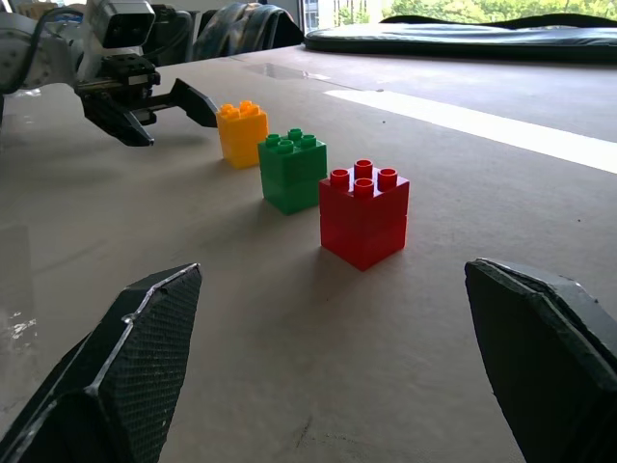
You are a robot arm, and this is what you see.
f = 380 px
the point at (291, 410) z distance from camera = 12.4 cm
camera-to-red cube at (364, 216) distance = 17.0 cm
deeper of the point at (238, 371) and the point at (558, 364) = The point at (238, 371)
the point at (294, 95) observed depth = 46.6 cm
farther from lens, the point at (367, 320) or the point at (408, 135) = The point at (408, 135)
